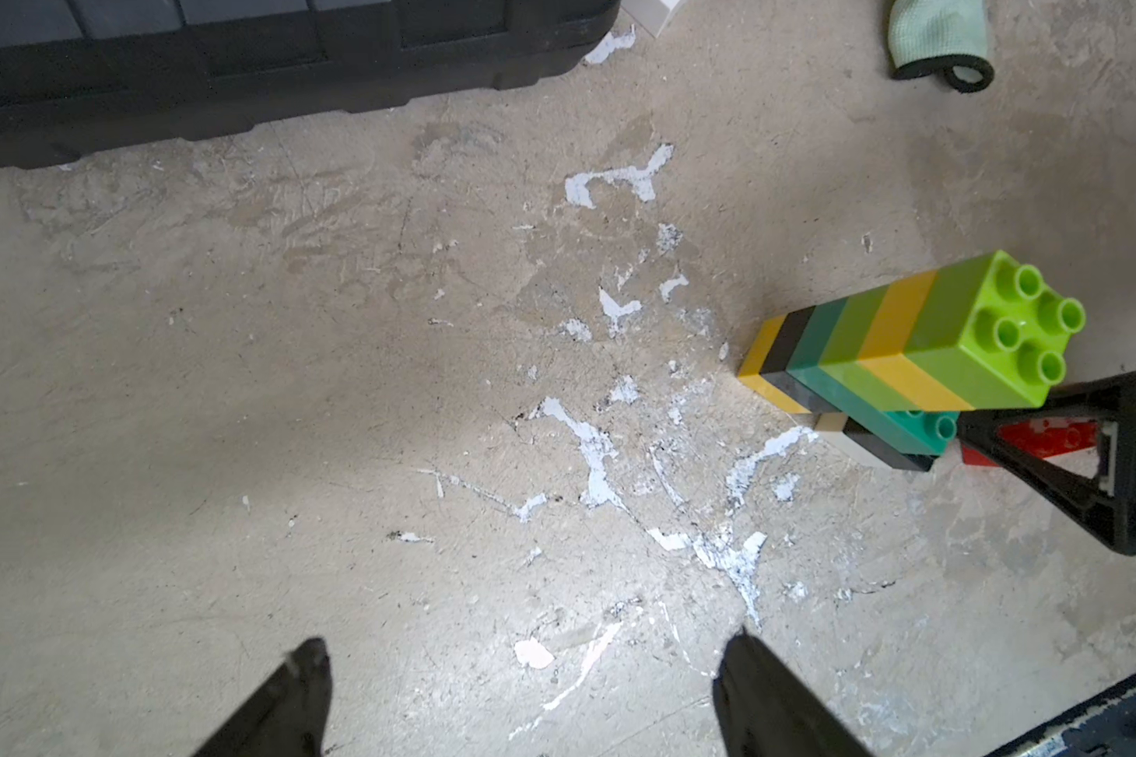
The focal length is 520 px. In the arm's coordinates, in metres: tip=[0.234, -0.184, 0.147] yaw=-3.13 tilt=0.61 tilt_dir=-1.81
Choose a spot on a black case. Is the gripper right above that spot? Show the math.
Black case: at (26, 39)
Spot straight below the gripper: (485, 534)
Error right in the picture ≈ -0.140 m
Error up in the picture ≈ 0.150 m
Picture right, in the arm's axes = (cos(yaw), sin(yaw)) = (cos(-3.13), sin(-3.13)) = (-1.000, -0.012)
Picture up, in the arm's axes = (-sin(yaw), cos(yaw)) = (0.012, -1.000)
Move = error right · picture right + error up · picture up = -0.140 · (-1.000, -0.012) + 0.150 · (0.012, -1.000) = (0.142, -0.148) m
Target = tip + move = (0.234, -0.184) + (0.142, -0.148) = (0.376, -0.332) m
Distance to move = √(0.142² + (-0.148)²) = 0.205 m
Lined up (within 0.02 m)? 0.205 ≥ 0.02, so no
